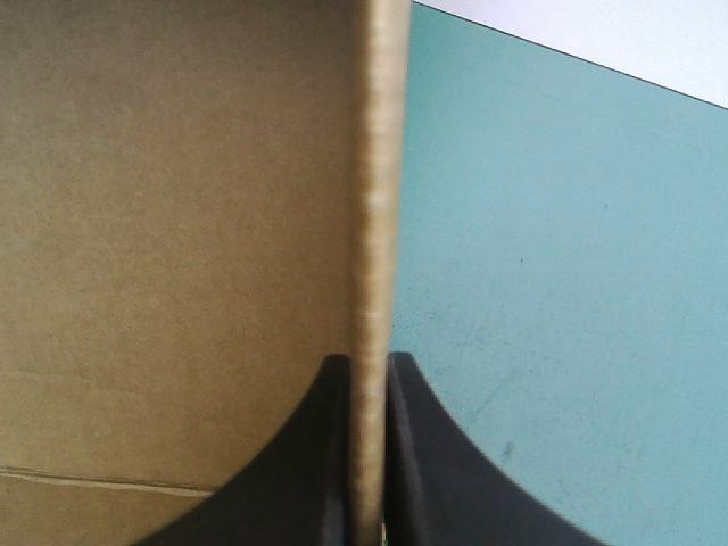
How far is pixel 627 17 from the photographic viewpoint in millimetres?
516

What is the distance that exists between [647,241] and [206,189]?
1.325 feet

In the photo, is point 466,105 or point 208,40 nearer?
point 208,40

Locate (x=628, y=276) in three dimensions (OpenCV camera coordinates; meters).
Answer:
(0.209, 0.024, 0.445)

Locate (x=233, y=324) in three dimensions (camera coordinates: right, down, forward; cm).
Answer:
(-3.8, 2.3, 16.6)

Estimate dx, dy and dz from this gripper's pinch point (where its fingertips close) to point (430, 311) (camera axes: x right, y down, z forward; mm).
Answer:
(52, 18, 317)

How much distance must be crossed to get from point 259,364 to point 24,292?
0.249 ft

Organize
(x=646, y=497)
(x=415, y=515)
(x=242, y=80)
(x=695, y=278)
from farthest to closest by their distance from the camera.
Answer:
(x=695, y=278), (x=646, y=497), (x=242, y=80), (x=415, y=515)

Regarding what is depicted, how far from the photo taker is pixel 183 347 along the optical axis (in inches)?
6.72

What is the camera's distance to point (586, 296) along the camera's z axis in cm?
44.0

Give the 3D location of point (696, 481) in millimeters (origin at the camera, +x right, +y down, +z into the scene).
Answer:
(228, 161, 387)

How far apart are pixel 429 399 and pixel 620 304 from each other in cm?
38.7

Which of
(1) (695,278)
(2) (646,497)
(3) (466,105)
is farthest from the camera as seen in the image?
(3) (466,105)

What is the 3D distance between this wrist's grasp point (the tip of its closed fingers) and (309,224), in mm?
54

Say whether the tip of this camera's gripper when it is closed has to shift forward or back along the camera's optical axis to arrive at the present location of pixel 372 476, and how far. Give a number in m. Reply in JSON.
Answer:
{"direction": "back", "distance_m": 0.031}

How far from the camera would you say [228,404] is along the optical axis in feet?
0.571

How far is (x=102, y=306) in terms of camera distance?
171mm

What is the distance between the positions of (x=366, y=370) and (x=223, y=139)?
89 mm

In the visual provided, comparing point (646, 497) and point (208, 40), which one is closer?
point (208, 40)

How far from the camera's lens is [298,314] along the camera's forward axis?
163 mm

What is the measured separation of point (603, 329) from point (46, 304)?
1.254 ft

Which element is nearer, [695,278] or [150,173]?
[150,173]

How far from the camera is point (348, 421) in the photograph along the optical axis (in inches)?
3.61

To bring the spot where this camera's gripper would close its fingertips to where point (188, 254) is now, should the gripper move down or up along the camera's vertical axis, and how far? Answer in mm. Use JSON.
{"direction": "up", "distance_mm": 30}

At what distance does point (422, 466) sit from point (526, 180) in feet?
1.420

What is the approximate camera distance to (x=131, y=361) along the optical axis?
0.572 feet

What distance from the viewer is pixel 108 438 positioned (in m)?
0.181
